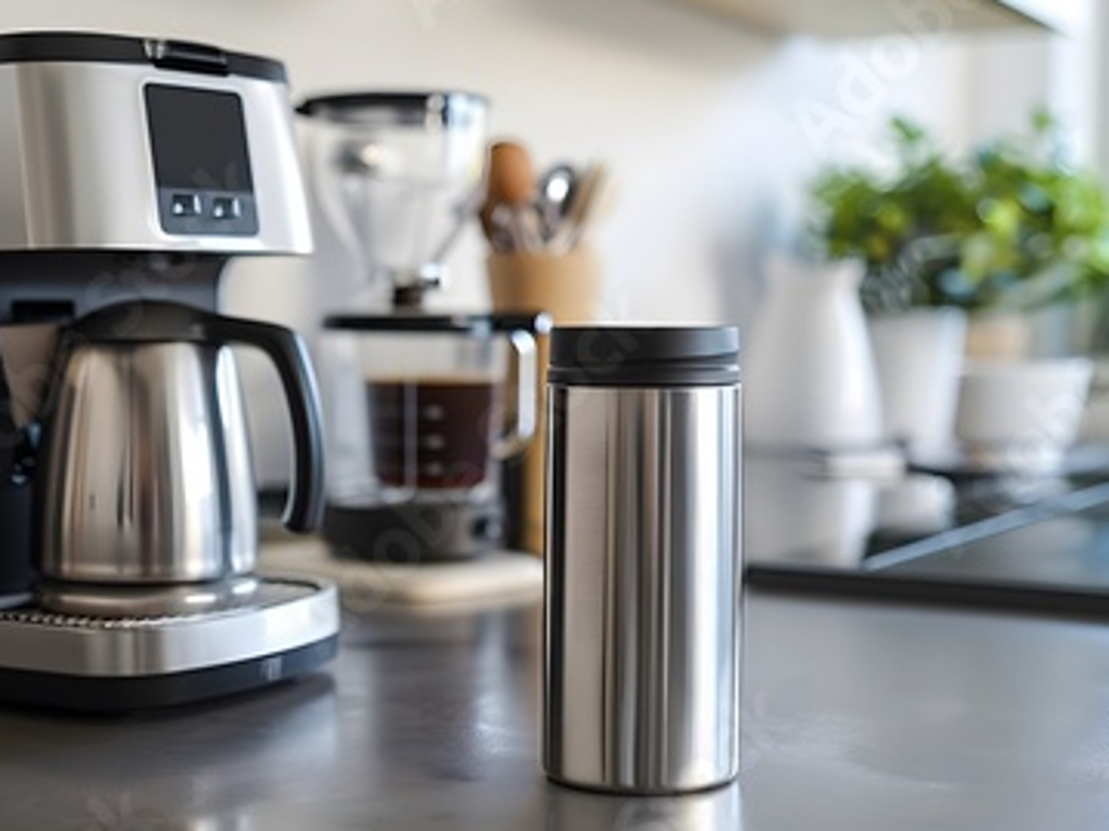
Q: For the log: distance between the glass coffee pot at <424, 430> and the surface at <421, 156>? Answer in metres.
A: 0.174 metres
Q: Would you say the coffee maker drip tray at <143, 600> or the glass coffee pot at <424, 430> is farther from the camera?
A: the glass coffee pot
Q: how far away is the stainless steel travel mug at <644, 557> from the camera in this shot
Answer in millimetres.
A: 1238 millimetres
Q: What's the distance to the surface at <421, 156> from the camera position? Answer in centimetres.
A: 182.3 centimetres
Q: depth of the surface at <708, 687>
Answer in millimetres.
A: 1252 millimetres
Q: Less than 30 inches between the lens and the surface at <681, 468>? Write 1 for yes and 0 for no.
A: 0
